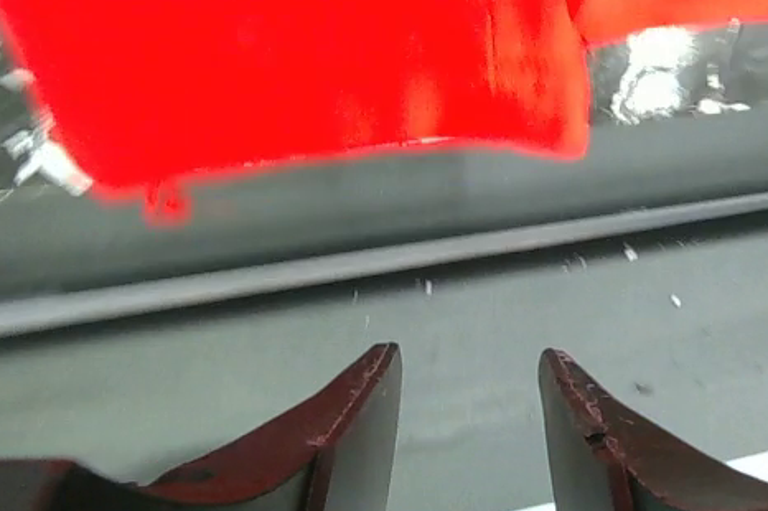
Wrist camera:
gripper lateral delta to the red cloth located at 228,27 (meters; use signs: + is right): -0.048
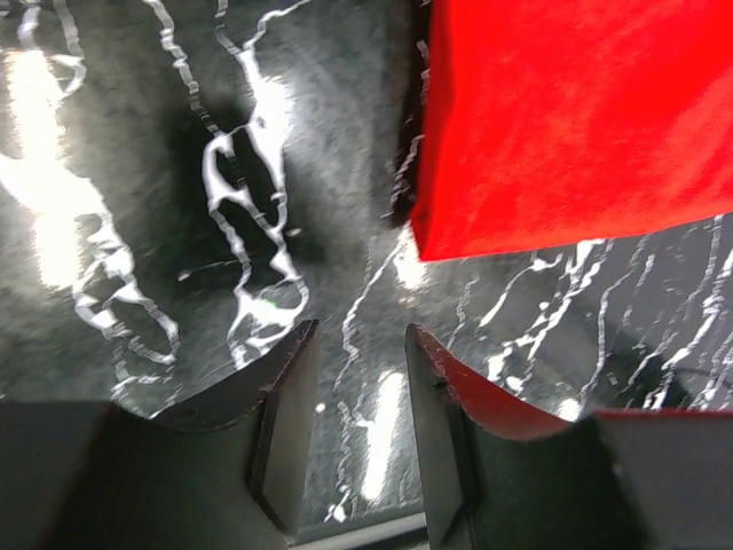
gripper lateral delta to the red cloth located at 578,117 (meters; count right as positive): +0.077
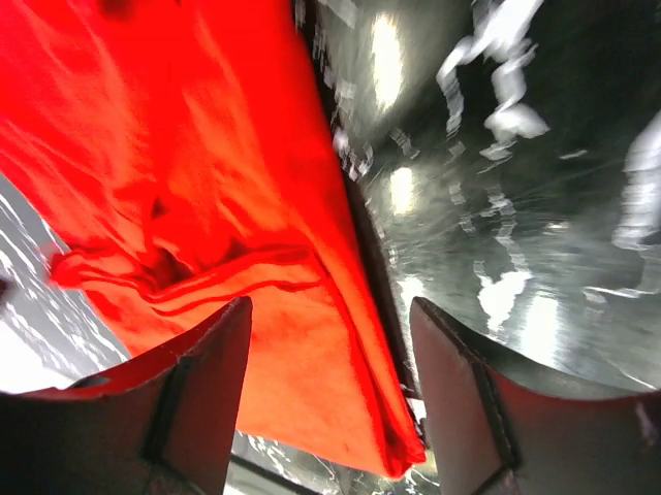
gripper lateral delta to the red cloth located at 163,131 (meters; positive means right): -0.069
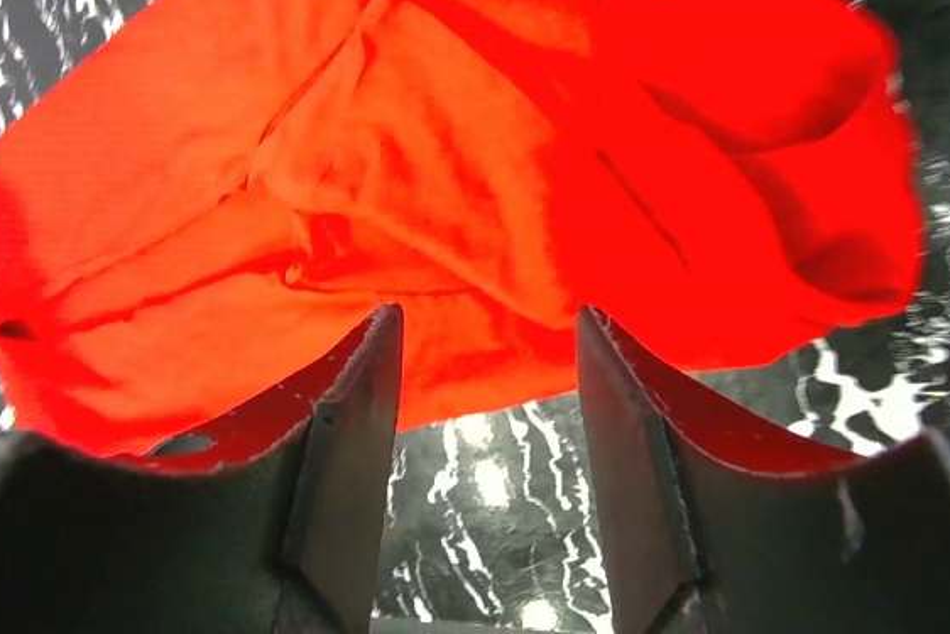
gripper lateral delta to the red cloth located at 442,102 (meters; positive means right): -0.019
